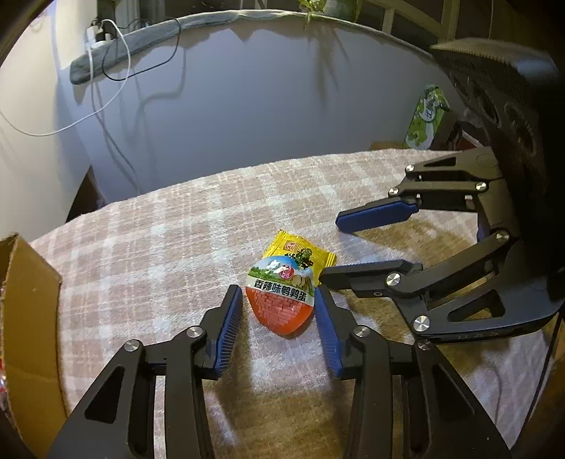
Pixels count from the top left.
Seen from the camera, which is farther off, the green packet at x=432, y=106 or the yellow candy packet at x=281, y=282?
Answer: the green packet
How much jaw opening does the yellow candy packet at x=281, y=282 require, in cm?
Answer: 3.7 cm
